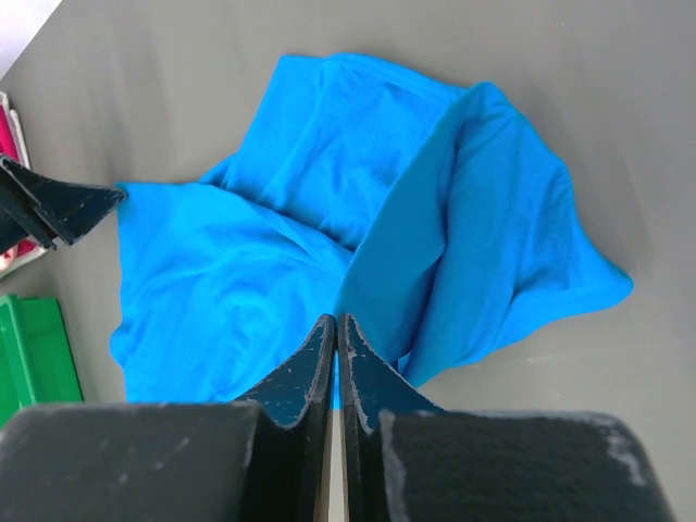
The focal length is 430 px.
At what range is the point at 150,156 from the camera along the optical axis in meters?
0.47

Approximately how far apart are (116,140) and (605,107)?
1.625 feet

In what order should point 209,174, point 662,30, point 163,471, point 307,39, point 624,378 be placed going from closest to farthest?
point 163,471 → point 662,30 → point 624,378 → point 307,39 → point 209,174

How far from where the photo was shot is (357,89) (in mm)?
307

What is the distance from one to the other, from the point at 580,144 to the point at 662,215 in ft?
0.20

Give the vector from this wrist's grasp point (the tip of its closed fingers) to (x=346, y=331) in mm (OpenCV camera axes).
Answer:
(3, -1, -25)

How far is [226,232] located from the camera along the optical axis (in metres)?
0.38

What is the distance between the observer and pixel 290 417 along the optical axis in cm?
6.6

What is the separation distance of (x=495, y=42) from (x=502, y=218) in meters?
0.11

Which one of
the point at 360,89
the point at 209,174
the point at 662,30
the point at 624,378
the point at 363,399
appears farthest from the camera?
the point at 209,174

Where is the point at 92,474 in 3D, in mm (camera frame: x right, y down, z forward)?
(-18, 15, 30)

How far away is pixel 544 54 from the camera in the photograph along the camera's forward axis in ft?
0.84

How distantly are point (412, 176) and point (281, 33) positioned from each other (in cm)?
22.6

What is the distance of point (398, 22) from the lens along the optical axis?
0.30m

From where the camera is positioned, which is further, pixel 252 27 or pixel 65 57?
pixel 65 57

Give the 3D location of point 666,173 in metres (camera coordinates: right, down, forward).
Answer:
(0.175, -0.050, 0.232)

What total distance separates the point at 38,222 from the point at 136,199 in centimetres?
9.8

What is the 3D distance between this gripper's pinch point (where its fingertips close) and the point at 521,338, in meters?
0.17

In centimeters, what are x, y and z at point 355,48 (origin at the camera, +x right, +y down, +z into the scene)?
(0.6, -16.5, 32.3)

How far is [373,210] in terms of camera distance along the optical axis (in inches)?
12.29

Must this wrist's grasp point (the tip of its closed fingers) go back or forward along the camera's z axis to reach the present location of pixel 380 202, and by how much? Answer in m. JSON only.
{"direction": "forward", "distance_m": 0.159}

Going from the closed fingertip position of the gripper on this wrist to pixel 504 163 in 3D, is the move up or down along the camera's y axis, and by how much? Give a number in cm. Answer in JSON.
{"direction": "up", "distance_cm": 8.2}

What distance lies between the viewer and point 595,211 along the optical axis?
251mm

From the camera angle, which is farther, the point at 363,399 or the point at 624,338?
the point at 624,338

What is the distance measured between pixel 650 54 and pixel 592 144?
0.05 meters

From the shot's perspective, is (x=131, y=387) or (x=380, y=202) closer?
(x=380, y=202)

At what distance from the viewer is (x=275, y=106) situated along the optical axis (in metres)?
0.36
